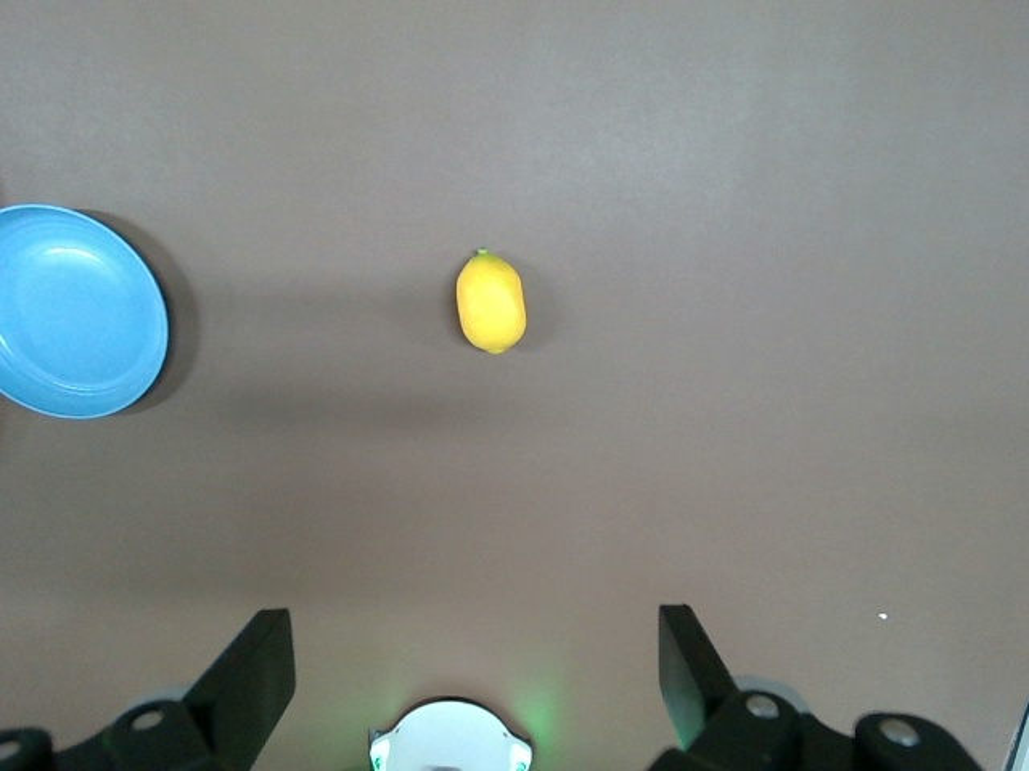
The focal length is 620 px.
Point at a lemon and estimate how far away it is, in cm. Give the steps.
Location: (491, 304)
Endpoints: (491, 252), (491, 352)
Apparent size = 352 - 252 = 100 px
Physical size: about 8.7 cm
Distance from the camera = focal length * physical size / apparent size = 620 * 8.7 / 100 = 53.9 cm
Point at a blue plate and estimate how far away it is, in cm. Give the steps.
Location: (84, 314)
Endpoints: (84, 216), (84, 418)
Apparent size = 418 - 216 = 202 px
Physical size: about 18.9 cm
Distance from the camera = focal length * physical size / apparent size = 620 * 18.9 / 202 = 58.0 cm
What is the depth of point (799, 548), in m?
0.661
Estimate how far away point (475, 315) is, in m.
0.538
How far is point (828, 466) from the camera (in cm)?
63.5
